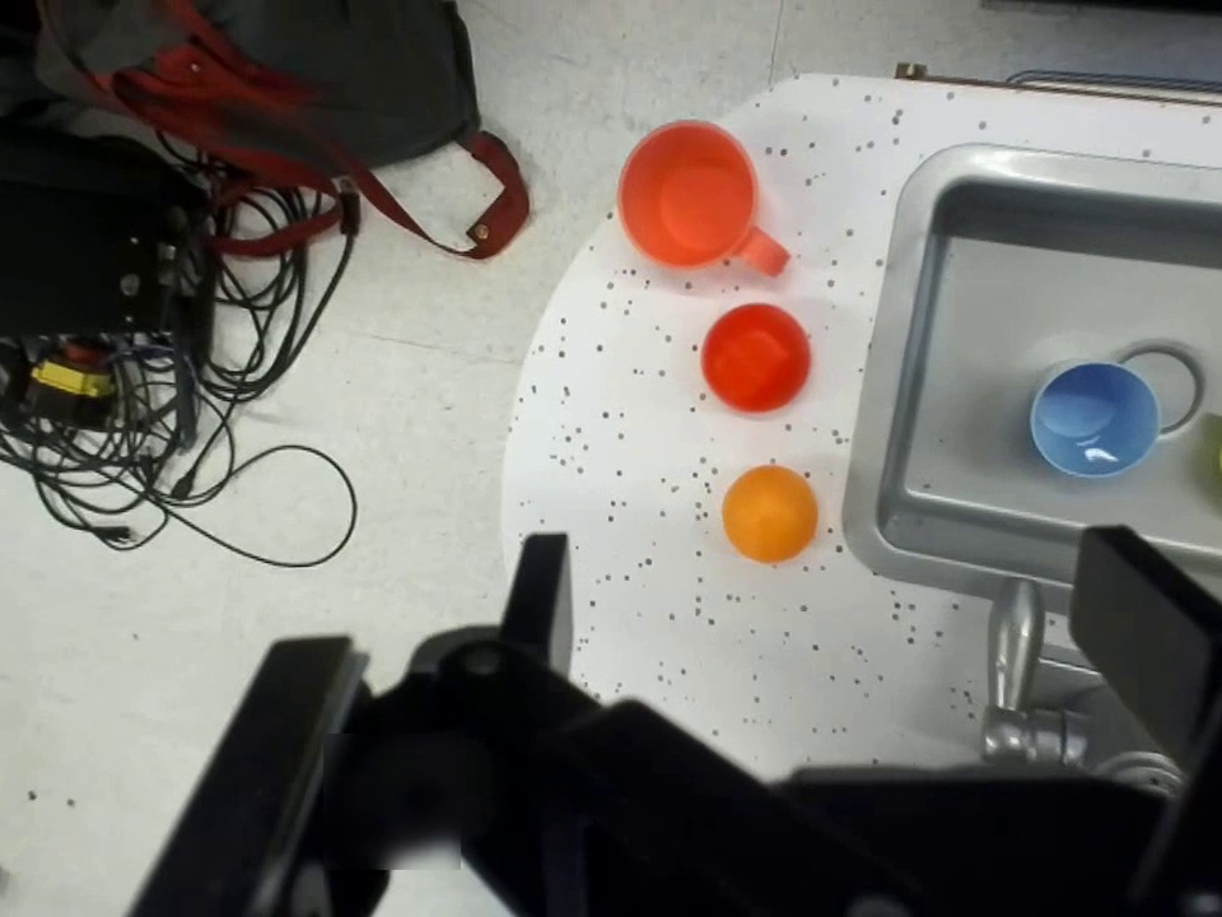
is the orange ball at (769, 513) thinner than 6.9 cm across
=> Yep.
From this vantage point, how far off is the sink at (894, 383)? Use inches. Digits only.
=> 15.9
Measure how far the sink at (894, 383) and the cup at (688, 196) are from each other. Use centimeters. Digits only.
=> 11.9
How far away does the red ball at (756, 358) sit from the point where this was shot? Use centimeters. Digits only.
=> 39.4
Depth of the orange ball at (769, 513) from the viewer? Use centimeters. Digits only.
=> 39.4
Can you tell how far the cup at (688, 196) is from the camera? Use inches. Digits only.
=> 15.2
